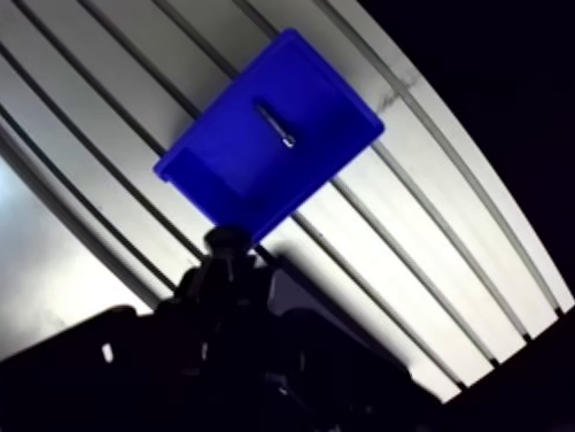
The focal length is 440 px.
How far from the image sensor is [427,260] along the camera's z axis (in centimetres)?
42.5

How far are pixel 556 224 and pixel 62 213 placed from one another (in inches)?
60.06

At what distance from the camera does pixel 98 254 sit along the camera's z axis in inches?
16.92

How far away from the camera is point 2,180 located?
0.405 metres

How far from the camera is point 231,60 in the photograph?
0.371 metres

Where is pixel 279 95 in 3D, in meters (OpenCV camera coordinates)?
(-0.007, -0.105, 0.375)

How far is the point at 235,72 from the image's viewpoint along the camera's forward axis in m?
0.381

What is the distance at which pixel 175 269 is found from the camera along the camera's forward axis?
1.449ft

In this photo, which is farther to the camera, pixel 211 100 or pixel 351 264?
pixel 351 264

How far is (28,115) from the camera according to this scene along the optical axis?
39.2cm

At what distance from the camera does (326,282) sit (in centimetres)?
43.7

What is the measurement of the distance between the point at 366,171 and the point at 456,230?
0.360ft

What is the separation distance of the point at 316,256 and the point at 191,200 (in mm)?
135

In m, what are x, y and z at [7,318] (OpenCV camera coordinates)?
(-0.357, 0.127, 0.465)

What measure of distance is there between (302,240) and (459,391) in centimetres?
28.2

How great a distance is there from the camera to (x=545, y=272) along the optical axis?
1.393 feet

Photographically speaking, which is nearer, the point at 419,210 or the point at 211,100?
the point at 211,100

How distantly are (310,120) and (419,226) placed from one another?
0.147 metres

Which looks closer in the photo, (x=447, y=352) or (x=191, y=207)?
(x=191, y=207)

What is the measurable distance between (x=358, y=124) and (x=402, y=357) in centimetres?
27.3

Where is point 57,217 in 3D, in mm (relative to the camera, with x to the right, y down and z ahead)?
(-240, 0, 416)
